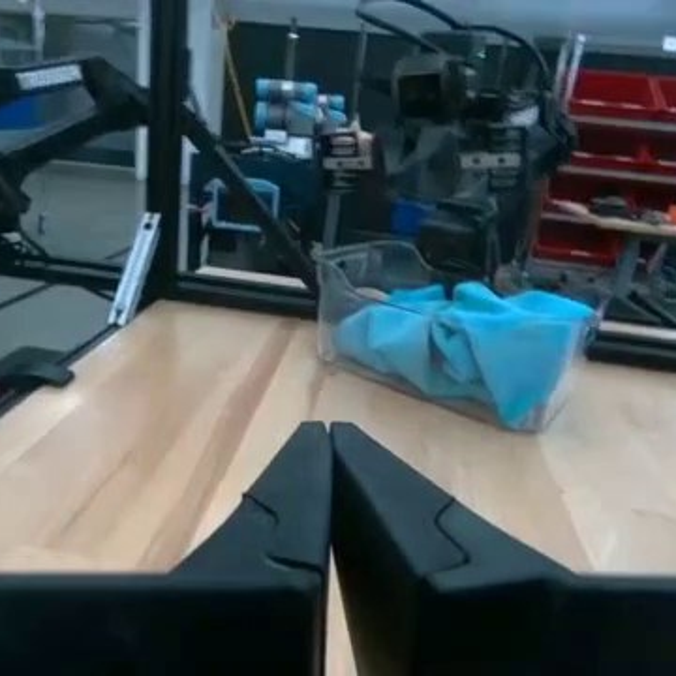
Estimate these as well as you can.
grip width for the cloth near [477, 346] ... 0.113 meters.
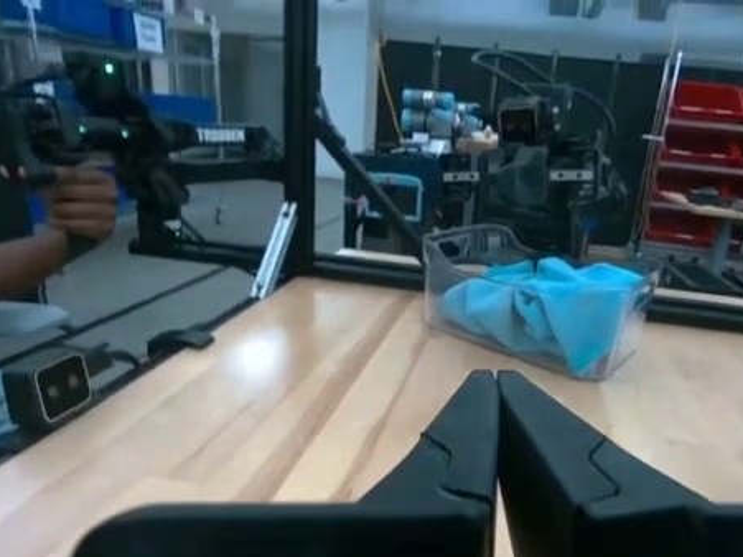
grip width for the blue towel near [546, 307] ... 0.110 meters.
